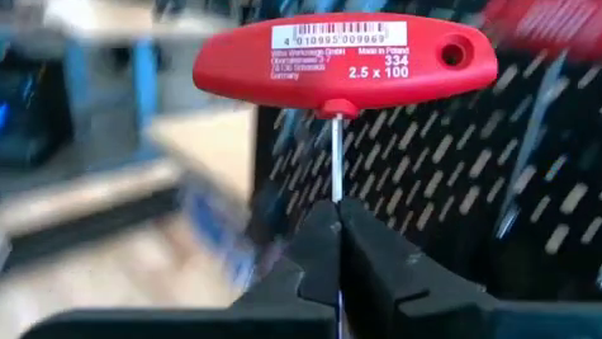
Which object has the greater depth, the point at (549, 13) or the point at (60, 1)?
=> the point at (60, 1)
Please estimate how far the point at (598, 79) lies from the light red-handled T-shaped key seen at (345, 53). Answer in millimeters.
=> approximately 160 millimetres
checking depth order, the point at (74, 156) or the point at (266, 47) nearer the camera?
=> the point at (266, 47)
Would you say the point at (280, 265) lies more than 100 millimetres from where the camera is? Answer yes or no.
=> no
